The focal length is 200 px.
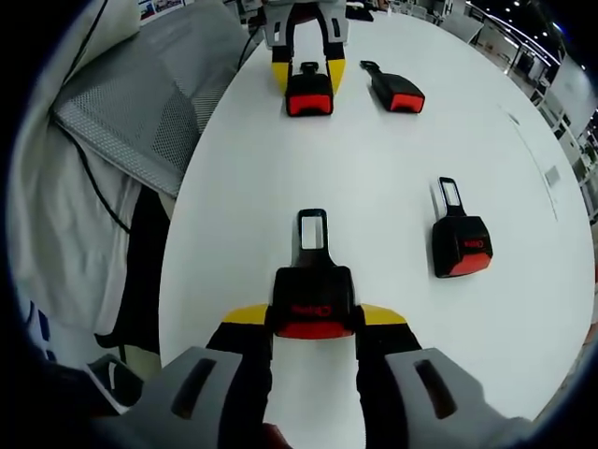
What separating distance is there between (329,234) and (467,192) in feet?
0.542

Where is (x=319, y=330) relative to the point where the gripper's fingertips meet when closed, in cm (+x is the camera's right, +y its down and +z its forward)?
(0.4, 0.1, -2.1)

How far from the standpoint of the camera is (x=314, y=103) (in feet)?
0.610

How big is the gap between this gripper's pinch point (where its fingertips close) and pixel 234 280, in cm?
6.2

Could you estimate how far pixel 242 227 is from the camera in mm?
157

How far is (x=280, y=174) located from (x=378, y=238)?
0.101 meters

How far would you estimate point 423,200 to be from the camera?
16.0cm

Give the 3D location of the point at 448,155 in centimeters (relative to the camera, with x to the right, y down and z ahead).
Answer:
(17.0, -8.0, 18.1)

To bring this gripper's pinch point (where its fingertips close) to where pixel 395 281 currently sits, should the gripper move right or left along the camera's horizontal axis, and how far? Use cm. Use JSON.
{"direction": "right", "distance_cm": 6.5}

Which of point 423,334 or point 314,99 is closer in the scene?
point 423,334

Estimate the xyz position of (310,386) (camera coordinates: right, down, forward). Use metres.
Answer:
(0.004, 0.117, 0.107)

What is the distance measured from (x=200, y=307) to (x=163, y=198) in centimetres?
12.7

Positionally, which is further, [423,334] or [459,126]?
[459,126]

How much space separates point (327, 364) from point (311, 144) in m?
0.194

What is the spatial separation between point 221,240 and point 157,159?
0.417ft

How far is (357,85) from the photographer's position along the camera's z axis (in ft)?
0.777

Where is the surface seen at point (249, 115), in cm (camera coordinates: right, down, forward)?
(-7.0, -13.4, 21.5)

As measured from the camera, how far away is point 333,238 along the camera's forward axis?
150 millimetres

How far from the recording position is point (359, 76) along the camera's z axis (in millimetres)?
250

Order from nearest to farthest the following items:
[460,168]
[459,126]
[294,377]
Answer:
[294,377] < [460,168] < [459,126]

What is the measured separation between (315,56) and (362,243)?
0.368m

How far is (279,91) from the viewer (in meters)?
0.235

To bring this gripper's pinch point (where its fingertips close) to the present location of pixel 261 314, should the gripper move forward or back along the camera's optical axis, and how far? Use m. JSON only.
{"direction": "back", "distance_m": 0.031}

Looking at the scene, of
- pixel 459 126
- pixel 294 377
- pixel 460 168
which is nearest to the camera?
pixel 294 377

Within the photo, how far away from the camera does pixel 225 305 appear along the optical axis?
133 millimetres

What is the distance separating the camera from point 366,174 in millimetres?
172

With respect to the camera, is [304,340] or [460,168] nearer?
[304,340]
